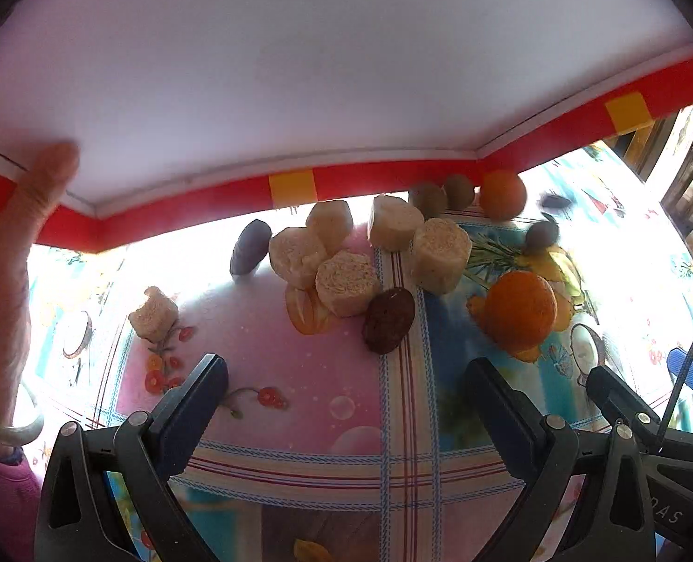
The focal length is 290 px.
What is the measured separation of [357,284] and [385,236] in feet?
0.119

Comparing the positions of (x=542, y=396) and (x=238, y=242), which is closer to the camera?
(x=542, y=396)

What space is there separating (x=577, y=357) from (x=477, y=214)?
0.357 feet

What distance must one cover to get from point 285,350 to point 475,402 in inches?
3.23

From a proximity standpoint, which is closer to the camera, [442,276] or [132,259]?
[442,276]

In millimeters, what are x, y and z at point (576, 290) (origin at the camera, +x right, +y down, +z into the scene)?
(143, 6, 137)

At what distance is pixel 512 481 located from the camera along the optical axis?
8.2 cm

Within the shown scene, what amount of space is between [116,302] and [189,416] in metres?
0.108

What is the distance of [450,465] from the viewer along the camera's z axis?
0.293 ft

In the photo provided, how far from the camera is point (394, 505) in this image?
0.081m

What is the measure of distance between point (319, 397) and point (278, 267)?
0.061 m

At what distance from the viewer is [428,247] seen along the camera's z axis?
0.119 m

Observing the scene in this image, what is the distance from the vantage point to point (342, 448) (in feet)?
0.311

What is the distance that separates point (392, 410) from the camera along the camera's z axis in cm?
10.4

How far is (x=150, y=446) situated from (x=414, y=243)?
124 millimetres

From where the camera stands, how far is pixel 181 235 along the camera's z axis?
16.0 centimetres

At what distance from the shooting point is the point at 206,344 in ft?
0.391

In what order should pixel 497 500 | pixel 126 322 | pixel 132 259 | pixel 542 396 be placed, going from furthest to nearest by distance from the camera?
1. pixel 132 259
2. pixel 126 322
3. pixel 542 396
4. pixel 497 500

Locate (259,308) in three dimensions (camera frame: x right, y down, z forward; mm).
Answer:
(-41, 13, 131)

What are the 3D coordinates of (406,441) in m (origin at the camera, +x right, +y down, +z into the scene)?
(0.023, 0.062, 0.096)

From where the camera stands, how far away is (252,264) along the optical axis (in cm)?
14.0

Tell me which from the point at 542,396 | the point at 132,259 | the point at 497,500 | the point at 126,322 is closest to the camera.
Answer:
the point at 497,500

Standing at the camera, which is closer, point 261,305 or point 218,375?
point 218,375
